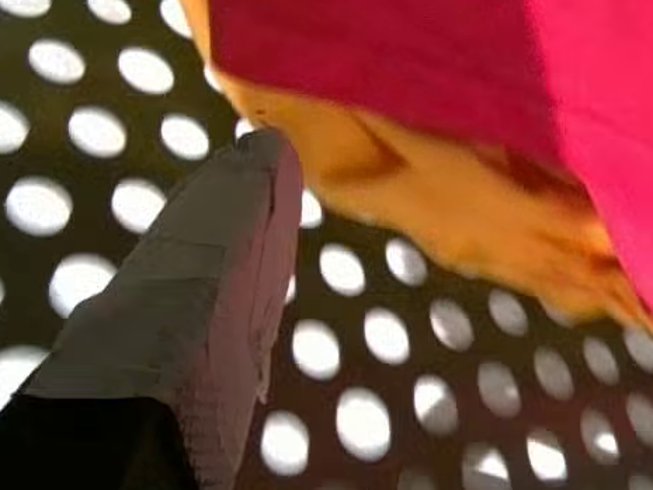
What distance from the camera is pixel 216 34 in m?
0.233

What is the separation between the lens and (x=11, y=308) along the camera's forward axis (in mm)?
238

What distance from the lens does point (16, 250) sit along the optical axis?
0.247 metres

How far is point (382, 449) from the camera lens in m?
0.263

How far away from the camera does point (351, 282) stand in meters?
0.292

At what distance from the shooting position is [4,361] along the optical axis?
9.05 inches

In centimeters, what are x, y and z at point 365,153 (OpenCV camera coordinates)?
(1.1, -2.5, 25.5)

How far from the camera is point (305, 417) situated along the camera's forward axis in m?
0.264

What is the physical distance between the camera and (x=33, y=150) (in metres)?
0.263

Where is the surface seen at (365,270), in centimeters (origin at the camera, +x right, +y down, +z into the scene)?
(1.3, 0.8, 29.3)

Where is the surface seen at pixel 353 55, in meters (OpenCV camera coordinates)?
(0.007, -0.048, 0.230)

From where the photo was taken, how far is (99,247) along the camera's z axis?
0.844ft
